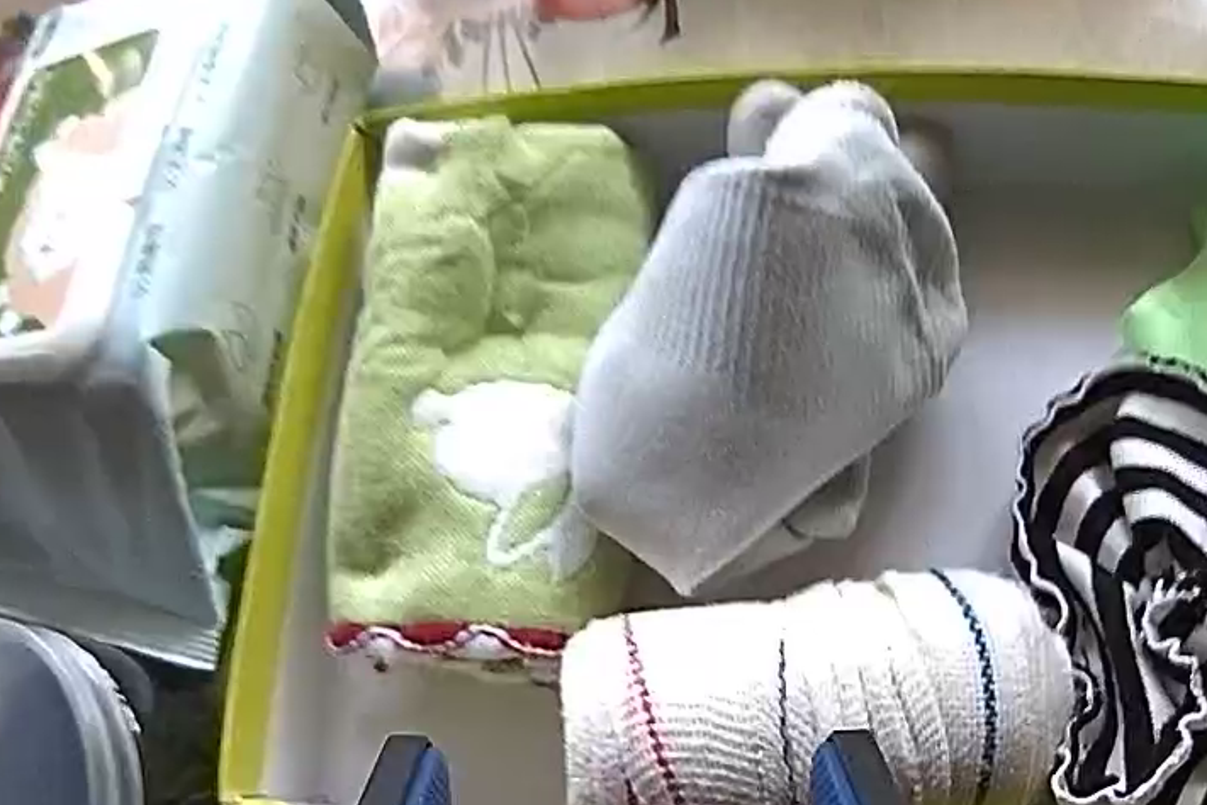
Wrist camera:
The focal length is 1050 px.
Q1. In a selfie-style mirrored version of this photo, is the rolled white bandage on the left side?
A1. yes

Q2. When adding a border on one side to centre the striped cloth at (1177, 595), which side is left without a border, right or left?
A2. left

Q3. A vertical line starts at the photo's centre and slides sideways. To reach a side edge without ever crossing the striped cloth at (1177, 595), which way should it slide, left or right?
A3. left

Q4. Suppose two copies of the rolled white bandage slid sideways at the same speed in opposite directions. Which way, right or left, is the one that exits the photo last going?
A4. left

